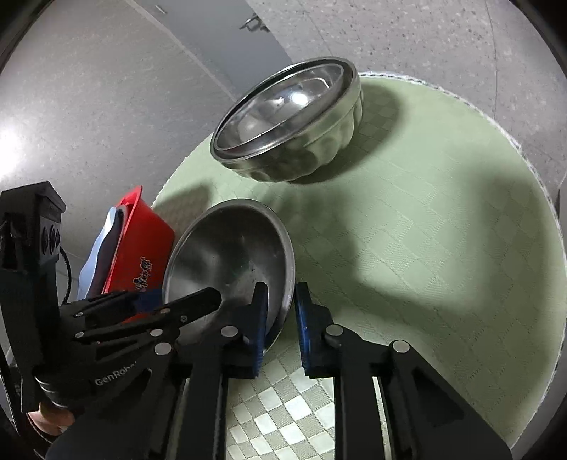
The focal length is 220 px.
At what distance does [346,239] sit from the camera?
131 mm

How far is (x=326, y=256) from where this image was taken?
0.439ft

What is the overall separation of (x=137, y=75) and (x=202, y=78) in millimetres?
533

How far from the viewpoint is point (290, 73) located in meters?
0.186

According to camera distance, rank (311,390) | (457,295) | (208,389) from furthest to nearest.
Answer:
(311,390)
(457,295)
(208,389)

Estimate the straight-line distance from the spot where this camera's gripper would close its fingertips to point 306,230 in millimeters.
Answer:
48

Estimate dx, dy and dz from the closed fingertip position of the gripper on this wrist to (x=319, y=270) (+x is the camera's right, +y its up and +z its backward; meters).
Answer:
(0.025, 0.013, -0.003)

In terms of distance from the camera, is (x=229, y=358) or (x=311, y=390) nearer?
(x=229, y=358)

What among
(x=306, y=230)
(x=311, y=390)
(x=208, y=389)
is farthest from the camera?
(x=306, y=230)

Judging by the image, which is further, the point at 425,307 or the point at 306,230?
the point at 306,230

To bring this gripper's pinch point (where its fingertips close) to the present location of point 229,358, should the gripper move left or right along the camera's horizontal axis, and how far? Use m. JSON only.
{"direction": "left", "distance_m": 0.018}

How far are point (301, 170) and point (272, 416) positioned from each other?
0.169 meters

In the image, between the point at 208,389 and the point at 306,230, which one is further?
the point at 306,230

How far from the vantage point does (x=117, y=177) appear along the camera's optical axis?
50.89 inches

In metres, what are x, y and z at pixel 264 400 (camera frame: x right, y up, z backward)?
(-0.008, -0.108, -0.111)

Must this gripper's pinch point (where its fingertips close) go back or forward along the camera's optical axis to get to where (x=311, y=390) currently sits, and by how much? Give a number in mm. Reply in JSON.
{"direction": "back", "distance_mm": 30}

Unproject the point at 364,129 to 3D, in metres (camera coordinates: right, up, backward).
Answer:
(0.075, 0.089, -0.163)

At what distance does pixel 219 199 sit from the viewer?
0.782 ft

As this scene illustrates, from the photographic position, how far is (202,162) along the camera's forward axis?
1.087 ft

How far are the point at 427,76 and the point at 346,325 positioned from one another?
739mm

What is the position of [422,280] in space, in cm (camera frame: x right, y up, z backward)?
(7.5, -2.5, -9.3)

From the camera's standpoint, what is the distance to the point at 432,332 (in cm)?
7.8

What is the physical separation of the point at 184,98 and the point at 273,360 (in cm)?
181.2

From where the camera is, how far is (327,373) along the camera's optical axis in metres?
0.065

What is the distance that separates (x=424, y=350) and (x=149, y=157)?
1.818m

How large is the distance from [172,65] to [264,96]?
65.27 inches

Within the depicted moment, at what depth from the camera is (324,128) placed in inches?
4.99
